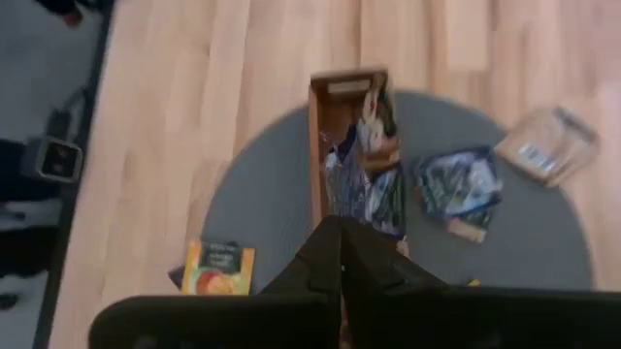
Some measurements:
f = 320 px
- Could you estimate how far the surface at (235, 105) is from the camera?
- 0.368 meters
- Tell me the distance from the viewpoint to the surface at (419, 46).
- 0.344 meters
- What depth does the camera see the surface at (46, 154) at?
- 0.341 meters
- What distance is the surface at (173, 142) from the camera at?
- 0.373 meters
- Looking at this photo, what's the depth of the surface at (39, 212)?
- 0.384 meters
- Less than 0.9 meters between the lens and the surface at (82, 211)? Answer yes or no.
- Yes
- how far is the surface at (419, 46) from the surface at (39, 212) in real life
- 0.494 meters
